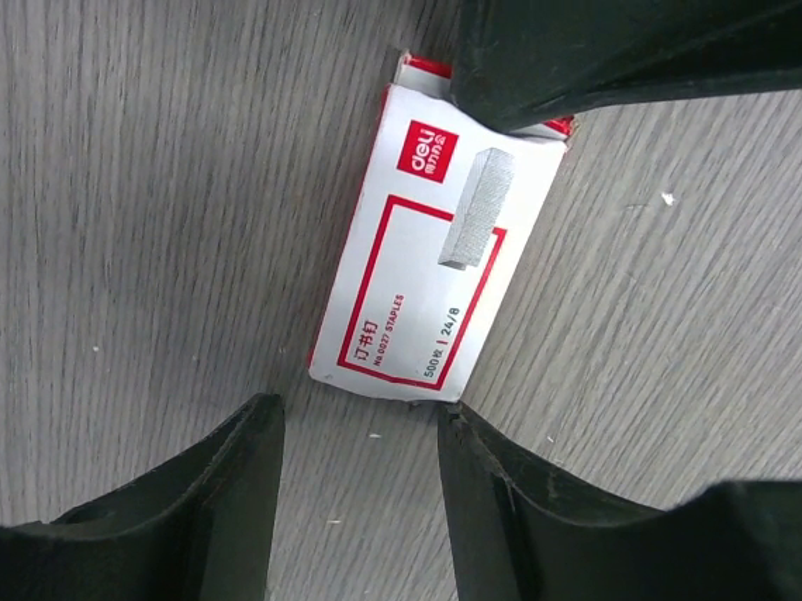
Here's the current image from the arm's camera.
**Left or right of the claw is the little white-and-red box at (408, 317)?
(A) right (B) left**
A

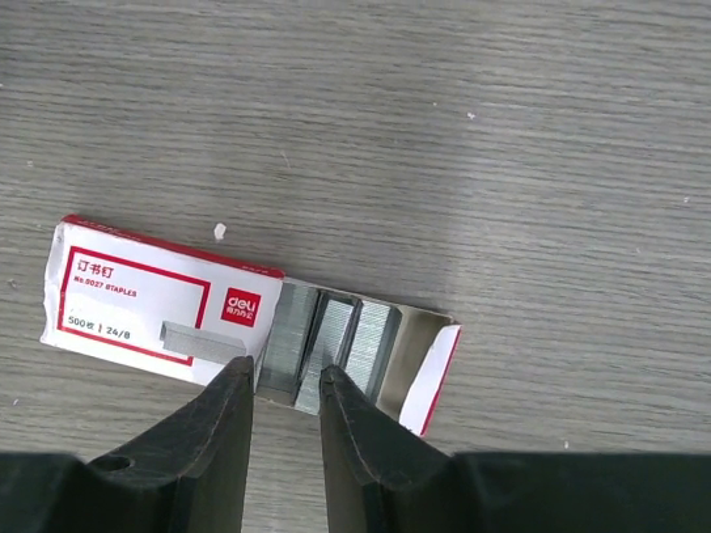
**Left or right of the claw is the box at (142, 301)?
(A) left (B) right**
A

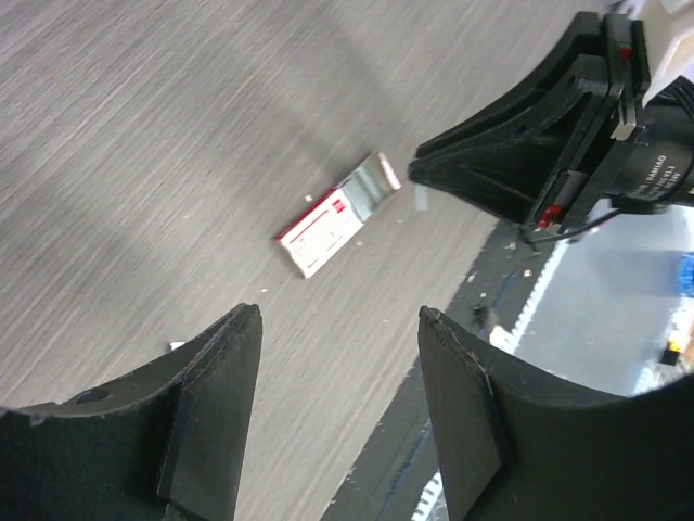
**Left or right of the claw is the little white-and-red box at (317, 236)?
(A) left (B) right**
A

